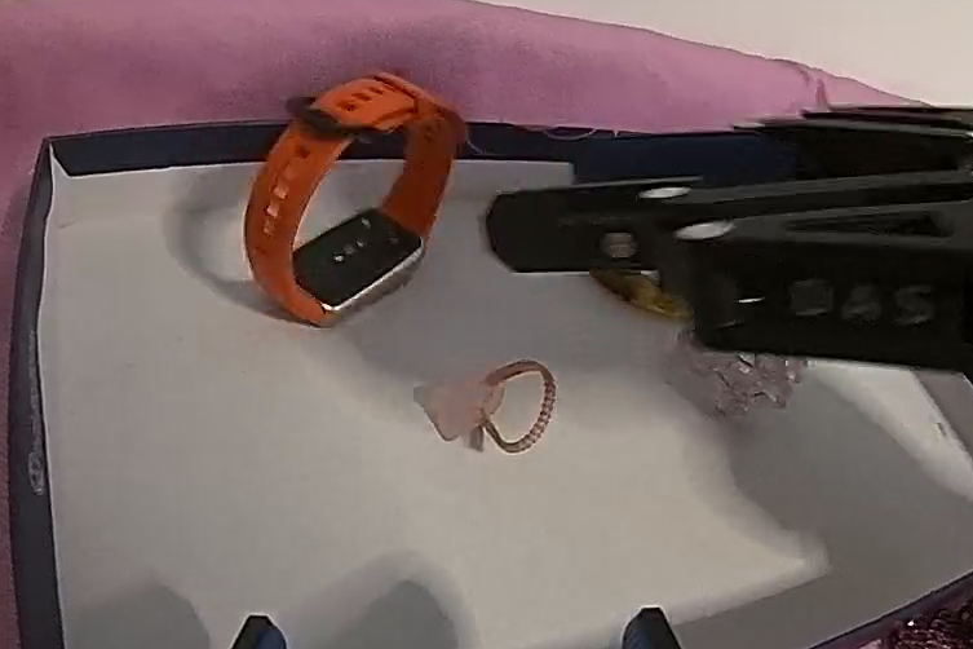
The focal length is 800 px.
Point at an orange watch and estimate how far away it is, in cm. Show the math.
Position in the image: (318, 281)
Edges: (298, 319), (395, 76)
Span in the image = sqrt((395 - 298)^2 + (319 - 76)^2) = 262 px
True span: about 6.6 cm
Distance from the camera = focal length * true span / span in the image = 800 * 6.6 / 262 = 20.2 cm
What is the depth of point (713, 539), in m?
0.194
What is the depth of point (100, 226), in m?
0.212
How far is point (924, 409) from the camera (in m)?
0.258
